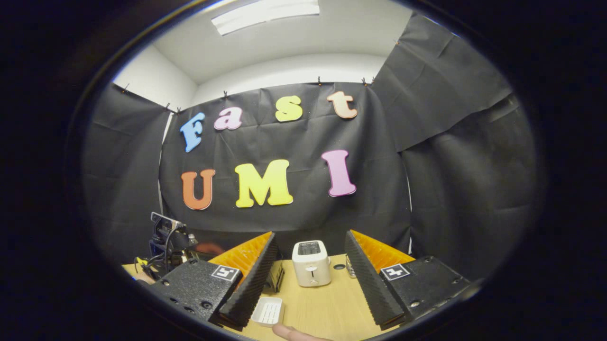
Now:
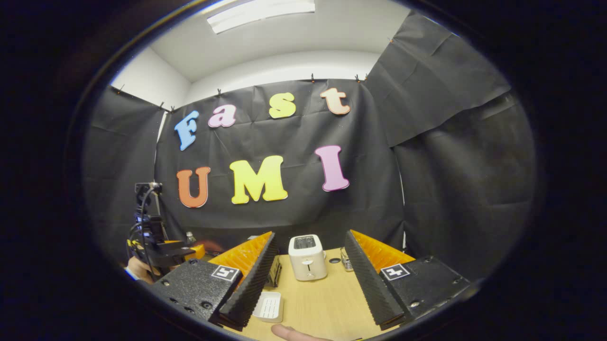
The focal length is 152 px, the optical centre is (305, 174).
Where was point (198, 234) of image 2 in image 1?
[201, 236]
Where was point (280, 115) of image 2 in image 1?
[286, 118]
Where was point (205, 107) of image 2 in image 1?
[211, 109]
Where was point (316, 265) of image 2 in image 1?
[320, 272]
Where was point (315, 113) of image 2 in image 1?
[322, 117]
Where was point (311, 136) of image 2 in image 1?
[318, 140]
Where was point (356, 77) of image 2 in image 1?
[363, 81]
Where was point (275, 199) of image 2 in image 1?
[280, 204]
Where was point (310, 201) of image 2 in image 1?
[316, 205]
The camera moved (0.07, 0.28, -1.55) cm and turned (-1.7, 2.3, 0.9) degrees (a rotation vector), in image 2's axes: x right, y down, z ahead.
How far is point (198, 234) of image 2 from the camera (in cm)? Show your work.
In image 1: (201, 236)
Lens distortion: too large to triangulate
Depth ~ 76.1 cm
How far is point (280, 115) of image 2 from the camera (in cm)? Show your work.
In image 1: (286, 118)
Lens distortion: too large to triangulate
Depth ~ 101.6 cm
